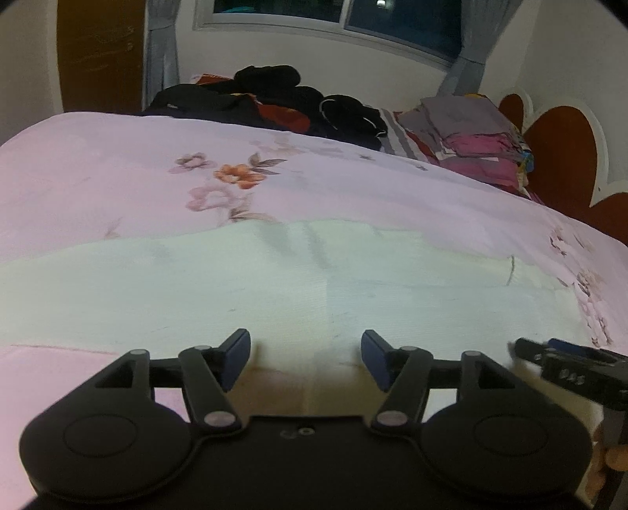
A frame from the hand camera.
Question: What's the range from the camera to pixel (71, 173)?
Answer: About 0.28 meters from the camera.

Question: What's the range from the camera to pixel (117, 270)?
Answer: About 0.22 meters from the camera.

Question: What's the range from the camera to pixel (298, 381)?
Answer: About 0.19 meters from the camera.

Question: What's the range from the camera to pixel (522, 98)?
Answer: About 1.21 meters from the camera.

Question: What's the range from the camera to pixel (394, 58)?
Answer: About 1.42 meters from the camera.

